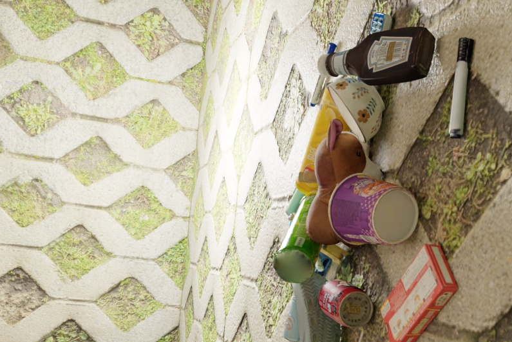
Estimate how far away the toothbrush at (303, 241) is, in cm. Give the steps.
Opposite edges: (304, 205), (282, 255)
Actual span across the view ≈ 10.9 cm
Span in the image = √((304 − 282)² + (255 − 205)²) = 55 px
Focal length ≈ 590 px
Distance = focal length × actual span / span in the image = 590 × 10.9 / 55 = 116.9 cm
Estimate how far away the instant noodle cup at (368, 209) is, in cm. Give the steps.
Opposite edges: (328, 208), (418, 208)
Actual span across the view ≈ 13.2 cm
Span in the image = 418 − 328 = 90 px
Distance = focal length × actual span / span in the image = 590 × 13.2 / 90 = 86.5 cm
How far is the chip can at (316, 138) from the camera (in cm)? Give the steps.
Opposite edges: (329, 90), (297, 189)
Actual span across the view ≈ 19.8 cm
Span in the image = √((329 − 297)² + (189 − 90)²) = 104 px
Distance = focal length × actual span / span in the image = 590 × 19.8 / 104 = 112.3 cm
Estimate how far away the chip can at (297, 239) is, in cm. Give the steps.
Opposite edges: (313, 195), (277, 274)
Actual span across the view ≈ 15.5 cm
Span in the image = √((313 − 277)² + (274 − 195)²) = 87 px
Distance = focal length × actual span / span in the image = 590 × 15.5 / 87 = 105.1 cm
